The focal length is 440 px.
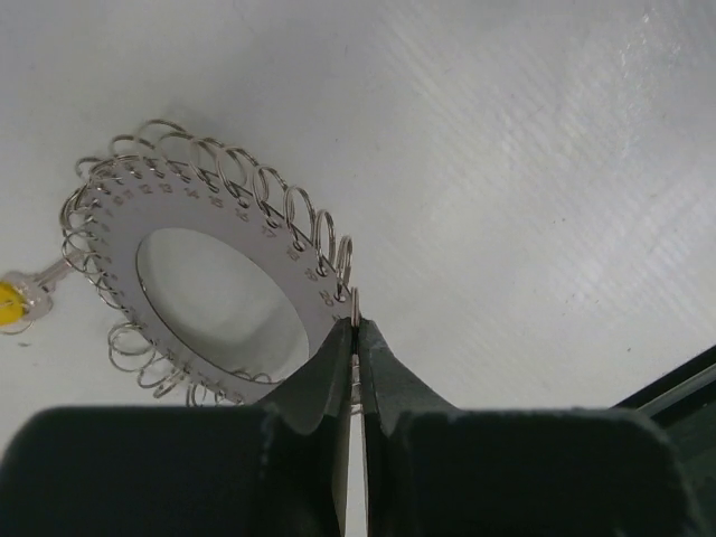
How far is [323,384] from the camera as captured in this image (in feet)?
0.290

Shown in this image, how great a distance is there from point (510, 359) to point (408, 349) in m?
0.057

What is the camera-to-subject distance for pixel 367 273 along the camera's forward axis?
214 mm

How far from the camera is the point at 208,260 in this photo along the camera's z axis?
20.8cm

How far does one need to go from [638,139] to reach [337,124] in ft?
0.418

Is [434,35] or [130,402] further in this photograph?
[130,402]

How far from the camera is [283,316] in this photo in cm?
22.5

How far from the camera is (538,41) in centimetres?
16.6

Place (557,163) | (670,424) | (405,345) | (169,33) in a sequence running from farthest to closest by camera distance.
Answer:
(670,424) → (405,345) → (557,163) → (169,33)

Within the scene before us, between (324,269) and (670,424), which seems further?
(670,424)

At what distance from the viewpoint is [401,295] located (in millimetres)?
220

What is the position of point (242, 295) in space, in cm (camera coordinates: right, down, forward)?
(-5.9, 1.0, 21.9)

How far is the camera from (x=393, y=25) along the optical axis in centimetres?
16.3

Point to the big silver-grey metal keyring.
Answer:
(229,222)

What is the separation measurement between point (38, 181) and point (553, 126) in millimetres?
222

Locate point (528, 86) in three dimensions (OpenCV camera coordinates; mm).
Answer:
(67, -75, 173)

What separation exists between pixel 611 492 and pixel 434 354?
0.695ft

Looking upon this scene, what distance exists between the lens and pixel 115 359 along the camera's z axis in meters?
0.239
